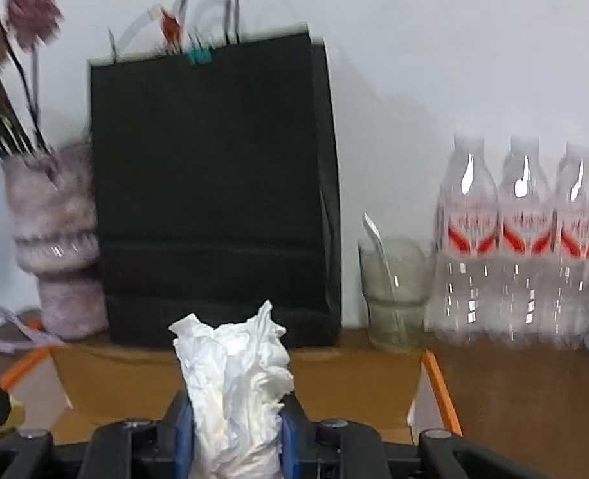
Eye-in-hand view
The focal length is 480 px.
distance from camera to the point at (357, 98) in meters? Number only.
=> 0.510
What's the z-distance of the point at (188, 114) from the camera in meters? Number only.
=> 0.452
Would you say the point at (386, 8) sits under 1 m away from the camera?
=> Yes.
